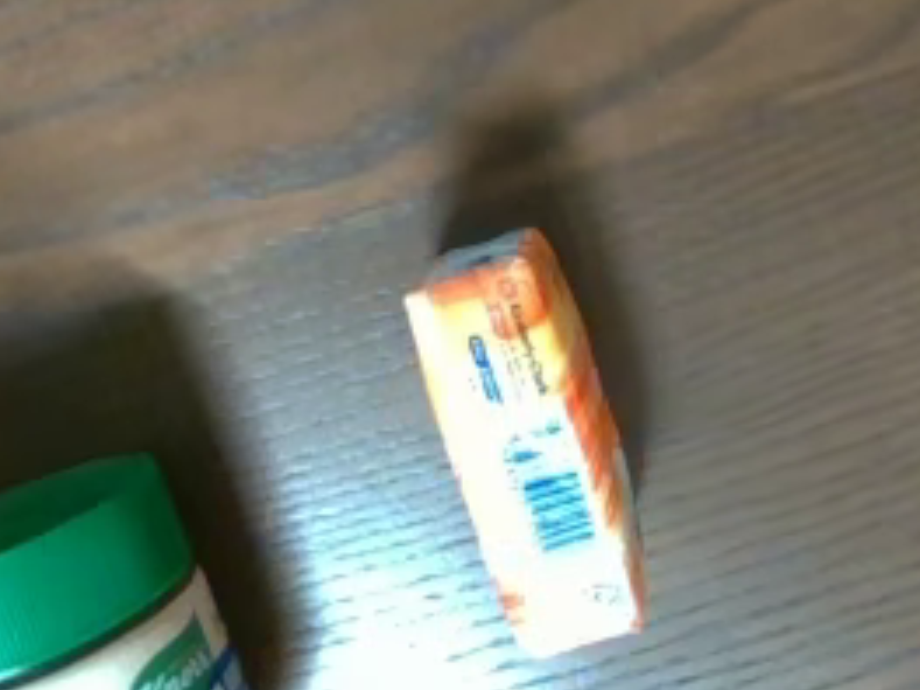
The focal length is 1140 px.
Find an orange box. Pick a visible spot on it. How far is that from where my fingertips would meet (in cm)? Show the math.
Where the fingertips would meet: at (420, 681), depth: about 9.5 cm
Orange box: at (508, 369), depth: about 20.6 cm
Forward = object depth - fingertip depth = 20.6 - 9.5 = 11.1 cm
Right of the fingertips: about 1.6 cm
Down from the fingertips: about -1.6 cm
Straight-line distance = sqrt(forward^2 + right^2 + down^2) = sqrt(11.1^2 + 1.6^2 + (-1.6)^2) = 11.3 cm
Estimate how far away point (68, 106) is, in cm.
25.9
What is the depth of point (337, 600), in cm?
26.9
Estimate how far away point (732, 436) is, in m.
0.258
